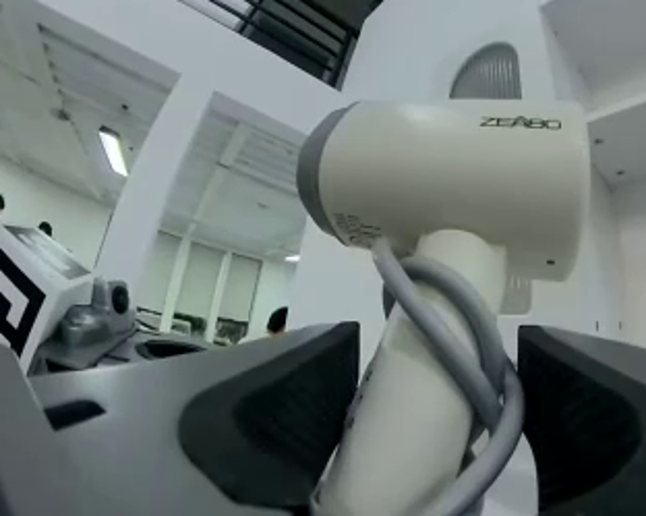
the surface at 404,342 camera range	0.091 m.
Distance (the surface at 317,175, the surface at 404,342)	0.065 m.
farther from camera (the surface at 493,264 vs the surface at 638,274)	The surface at 638,274.
